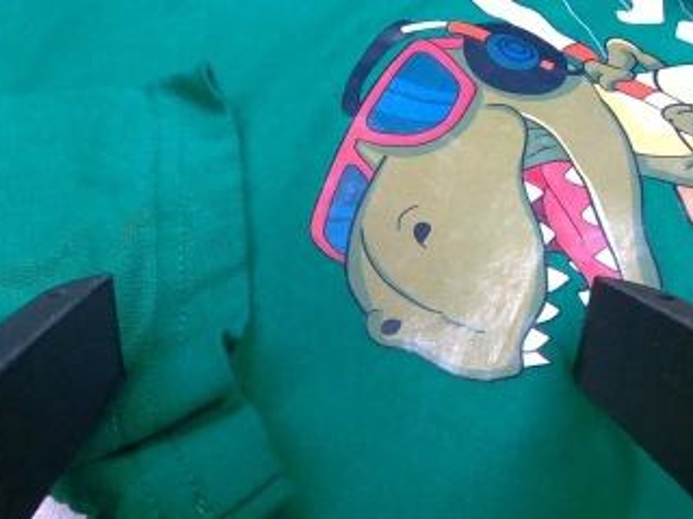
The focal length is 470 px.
**Question:** Is the spot at pixel (1, 42) farther from the camera than the spot at pixel (96, 200), or is it the other way around? Answer in JSON.
**Answer:** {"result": "spot at pixel (1, 42)"}

**Question:** Compute the depth of the folded-in sleeve @ (195, 217) in camera coordinates. Report lengths in millimeters. Answer in JSON.
**Answer:** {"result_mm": 96}

**Question:** For my depth test, please say which of the spot at pixel (419, 381) and the spot at pixel (358, 57) is the farther object. Answer in JSON.
**Answer:** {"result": "spot at pixel (358, 57)"}

**Question:** Calculate the distance from the spot at pixel (419, 381) to the folded-in sleeve @ (195, 217). Report lengths in millimeters. Answer in JSON.
**Answer:** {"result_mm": 55}

**Question:** the depth at the spot at pixel (325, 293), in millimeters? Answer in JSON.
**Answer:** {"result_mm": 93}

**Question:** Length of the straight line joining the spot at pixel (477, 466) and the spot at pixel (1, 42), in millimeters? Answer in JSON.
**Answer:** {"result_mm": 162}

